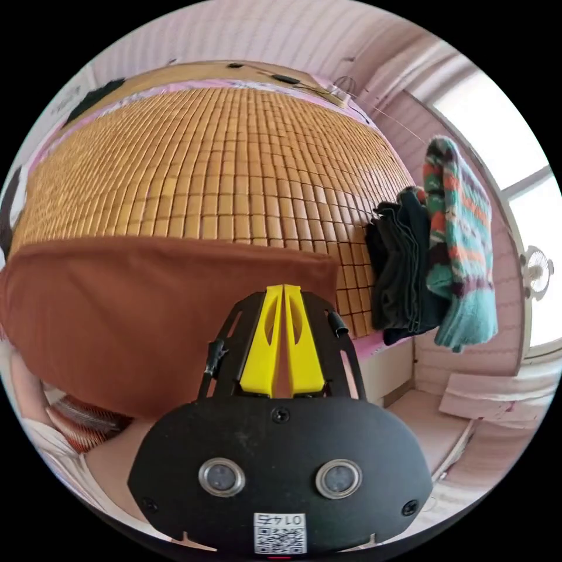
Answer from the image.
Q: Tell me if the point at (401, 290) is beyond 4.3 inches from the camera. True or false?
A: True
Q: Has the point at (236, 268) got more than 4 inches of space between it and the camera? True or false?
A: True
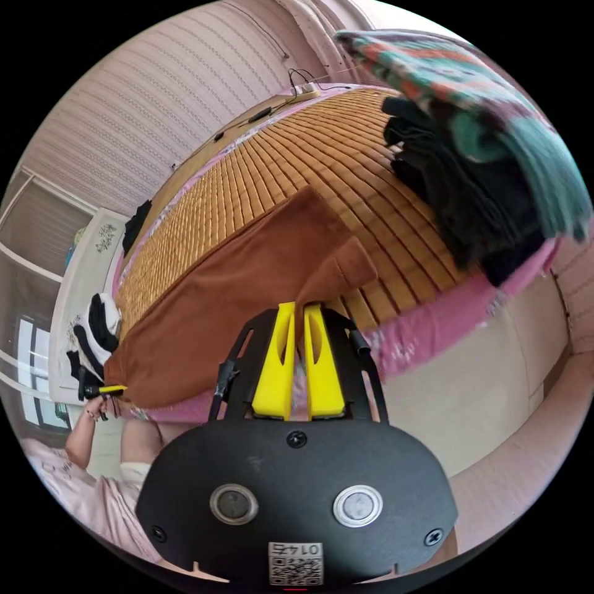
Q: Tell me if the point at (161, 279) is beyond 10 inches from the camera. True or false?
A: True
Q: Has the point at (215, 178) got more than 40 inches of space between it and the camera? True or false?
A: False
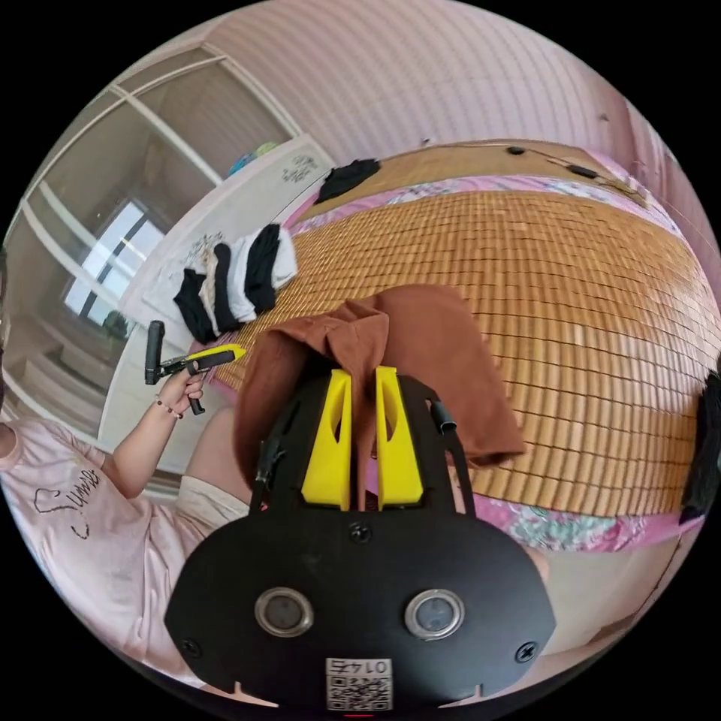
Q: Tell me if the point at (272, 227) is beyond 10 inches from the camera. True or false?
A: True
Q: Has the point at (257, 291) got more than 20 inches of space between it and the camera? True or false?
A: True
